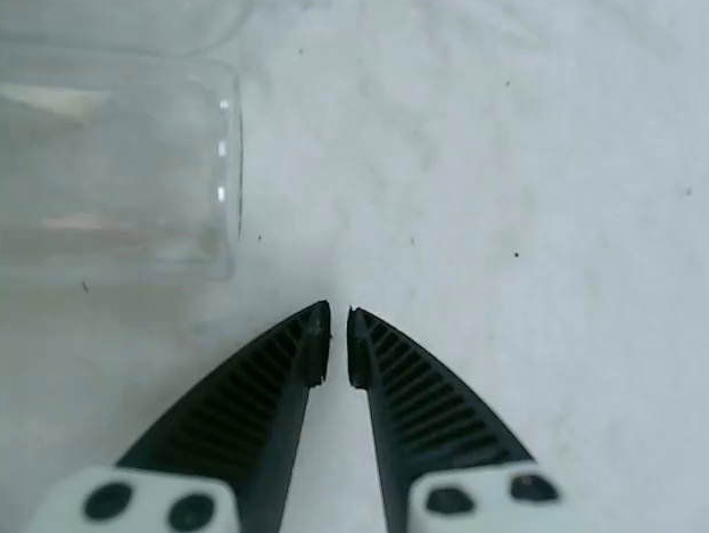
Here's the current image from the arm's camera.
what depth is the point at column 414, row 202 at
Maybe 13.4 cm.
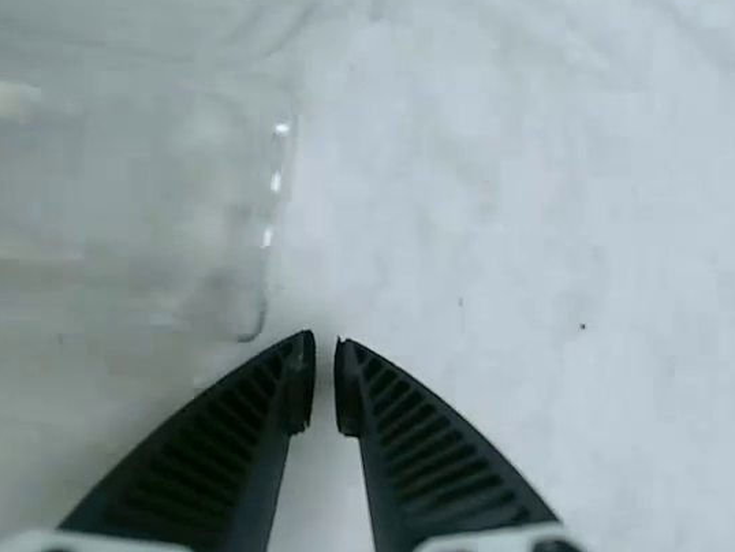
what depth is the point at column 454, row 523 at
Maybe 8.6 cm.
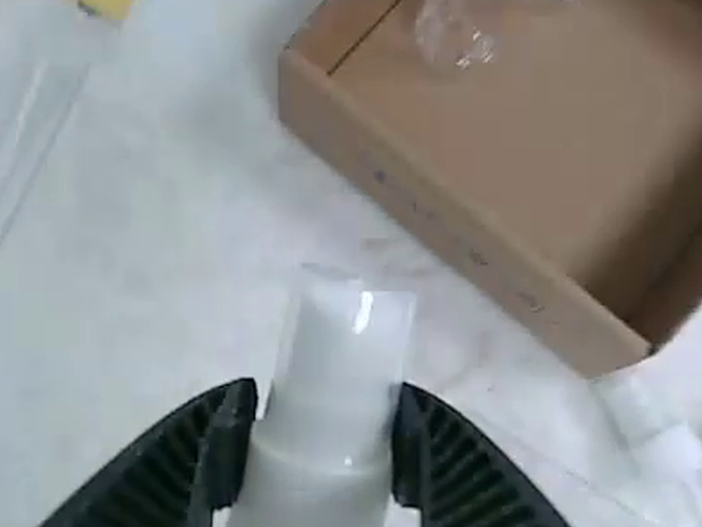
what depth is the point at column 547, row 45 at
Maybe 33.6 cm.
